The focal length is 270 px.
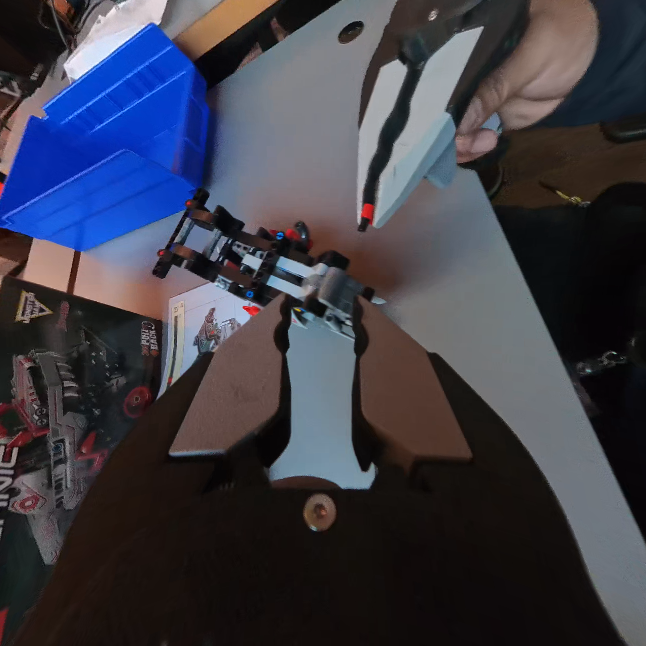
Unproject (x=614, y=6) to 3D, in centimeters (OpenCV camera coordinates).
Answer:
(16.7, -18.2, 15.6)

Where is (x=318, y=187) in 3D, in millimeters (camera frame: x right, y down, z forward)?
(-5, -150, 302)

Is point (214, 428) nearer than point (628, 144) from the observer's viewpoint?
Yes

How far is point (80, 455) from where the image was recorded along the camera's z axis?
225 mm

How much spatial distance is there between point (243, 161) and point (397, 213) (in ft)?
0.78

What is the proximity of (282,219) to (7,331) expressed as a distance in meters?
0.25

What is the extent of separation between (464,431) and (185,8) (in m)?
0.63

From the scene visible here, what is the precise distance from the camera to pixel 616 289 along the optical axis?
9.71 inches

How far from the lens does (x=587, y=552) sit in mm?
153

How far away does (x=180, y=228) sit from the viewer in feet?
0.76

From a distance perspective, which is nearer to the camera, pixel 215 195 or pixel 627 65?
pixel 627 65

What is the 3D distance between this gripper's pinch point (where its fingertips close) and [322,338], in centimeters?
10.4

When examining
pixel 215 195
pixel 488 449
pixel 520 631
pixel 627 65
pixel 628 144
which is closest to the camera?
pixel 520 631

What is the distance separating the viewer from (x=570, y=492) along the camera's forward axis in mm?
162

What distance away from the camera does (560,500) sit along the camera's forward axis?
0.16m

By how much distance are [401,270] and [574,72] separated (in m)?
0.15

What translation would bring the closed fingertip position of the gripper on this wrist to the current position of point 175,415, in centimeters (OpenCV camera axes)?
(-3.9, 3.9, -8.0)

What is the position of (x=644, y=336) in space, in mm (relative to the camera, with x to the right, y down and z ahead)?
(220, 10, 186)

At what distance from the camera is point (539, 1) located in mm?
153

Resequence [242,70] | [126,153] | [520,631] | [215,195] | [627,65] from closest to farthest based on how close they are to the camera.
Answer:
[520,631] → [627,65] → [126,153] → [215,195] → [242,70]

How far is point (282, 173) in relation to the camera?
12.95 inches

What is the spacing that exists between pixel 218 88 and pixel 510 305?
530 millimetres

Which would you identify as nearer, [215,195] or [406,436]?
[406,436]

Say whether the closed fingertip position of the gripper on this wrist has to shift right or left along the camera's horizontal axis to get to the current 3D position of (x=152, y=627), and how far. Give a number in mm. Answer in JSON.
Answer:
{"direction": "left", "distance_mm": 24}

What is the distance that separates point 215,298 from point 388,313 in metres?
0.20

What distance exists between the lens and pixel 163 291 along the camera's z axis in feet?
1.17

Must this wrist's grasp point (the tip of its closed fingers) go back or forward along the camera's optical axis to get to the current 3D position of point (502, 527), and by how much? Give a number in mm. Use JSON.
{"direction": "back", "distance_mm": 101}
